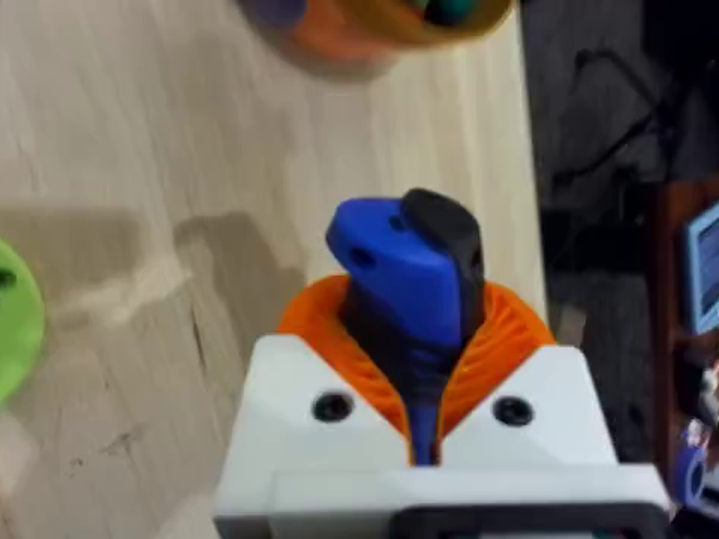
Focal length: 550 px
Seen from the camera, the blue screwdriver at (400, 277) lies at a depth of 0.152 m.
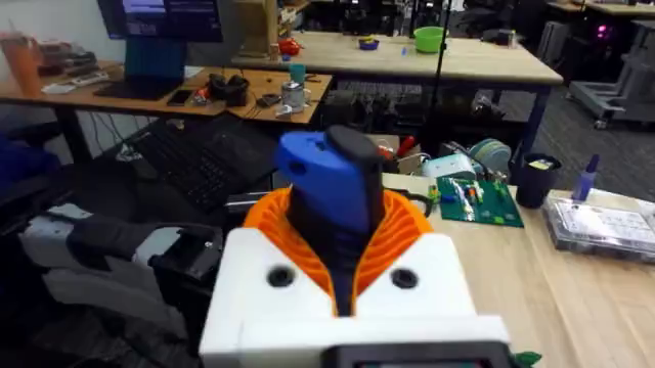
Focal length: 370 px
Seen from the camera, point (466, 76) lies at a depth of 2.047 m.
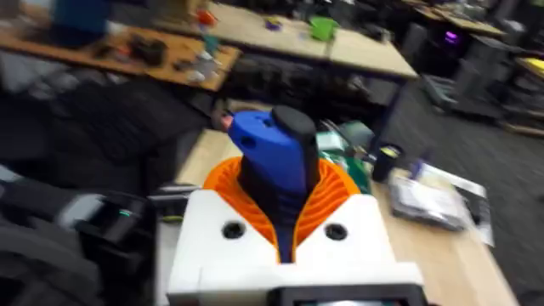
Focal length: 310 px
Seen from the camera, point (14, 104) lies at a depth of 1.708 m.
